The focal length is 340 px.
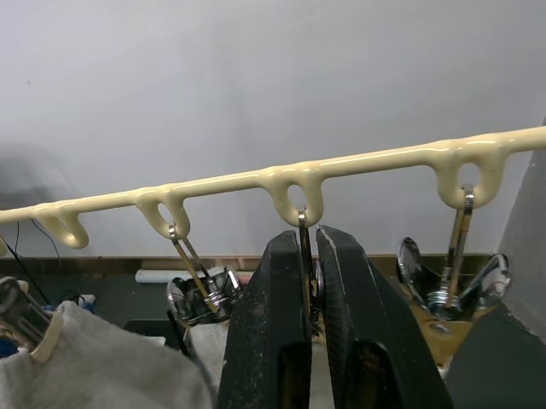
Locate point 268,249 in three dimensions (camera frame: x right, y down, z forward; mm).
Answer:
(-2, 12, 87)

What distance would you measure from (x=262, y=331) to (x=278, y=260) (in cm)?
2.1

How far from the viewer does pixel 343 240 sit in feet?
0.29

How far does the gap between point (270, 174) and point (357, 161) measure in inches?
1.18

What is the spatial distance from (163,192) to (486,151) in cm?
11.3

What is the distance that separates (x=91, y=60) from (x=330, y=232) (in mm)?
849

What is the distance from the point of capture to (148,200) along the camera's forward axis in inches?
5.10

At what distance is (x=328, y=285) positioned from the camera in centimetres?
7.9

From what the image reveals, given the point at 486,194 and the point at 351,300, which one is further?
the point at 486,194

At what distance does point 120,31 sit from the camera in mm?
714

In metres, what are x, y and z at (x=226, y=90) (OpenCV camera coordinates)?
(-0.111, -0.255, 0.744)

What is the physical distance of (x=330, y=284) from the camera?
0.254 ft

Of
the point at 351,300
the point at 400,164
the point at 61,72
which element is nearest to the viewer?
the point at 351,300

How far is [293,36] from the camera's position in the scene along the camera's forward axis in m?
0.67

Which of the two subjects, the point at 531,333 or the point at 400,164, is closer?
the point at 400,164

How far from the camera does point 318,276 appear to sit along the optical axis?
0.300ft

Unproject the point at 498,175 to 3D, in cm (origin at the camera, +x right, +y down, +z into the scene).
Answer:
(7.4, -1.0, 11.0)

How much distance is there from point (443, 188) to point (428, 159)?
0.01 m

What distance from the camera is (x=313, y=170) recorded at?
111 millimetres

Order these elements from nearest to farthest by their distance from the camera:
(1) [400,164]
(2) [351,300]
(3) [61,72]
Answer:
(2) [351,300], (1) [400,164], (3) [61,72]

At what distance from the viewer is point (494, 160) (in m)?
0.11

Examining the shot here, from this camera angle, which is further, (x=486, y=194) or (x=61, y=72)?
(x=61, y=72)

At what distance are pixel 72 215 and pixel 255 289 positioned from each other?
0.10m
